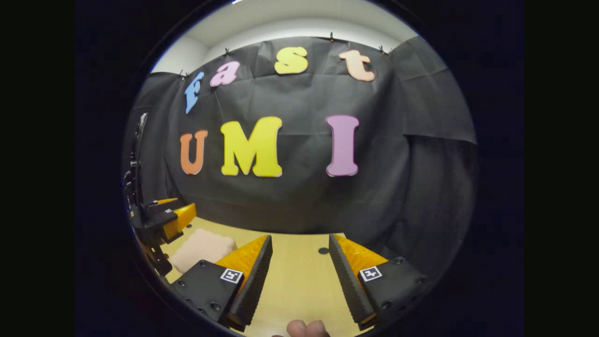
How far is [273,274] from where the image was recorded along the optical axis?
444 mm

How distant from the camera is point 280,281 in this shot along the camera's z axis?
1.336 ft

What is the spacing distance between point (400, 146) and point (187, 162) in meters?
1.360

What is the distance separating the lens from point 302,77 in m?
0.669

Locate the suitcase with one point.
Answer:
[203, 250]

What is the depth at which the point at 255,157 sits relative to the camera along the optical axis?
0.714 metres

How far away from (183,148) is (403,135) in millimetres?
1438

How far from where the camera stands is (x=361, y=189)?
72.3 centimetres

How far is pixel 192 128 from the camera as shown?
763 millimetres

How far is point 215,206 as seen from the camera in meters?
0.786

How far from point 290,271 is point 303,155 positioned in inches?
23.11

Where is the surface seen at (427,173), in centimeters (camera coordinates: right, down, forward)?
(72.1, 1.3, 60.6)

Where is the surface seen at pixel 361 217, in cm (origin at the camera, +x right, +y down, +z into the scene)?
(34.0, 29.4, 74.5)

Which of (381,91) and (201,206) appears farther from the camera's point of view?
(201,206)

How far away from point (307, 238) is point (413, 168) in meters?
0.788

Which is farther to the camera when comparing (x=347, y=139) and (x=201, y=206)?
(x=201, y=206)

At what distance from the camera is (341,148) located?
663mm
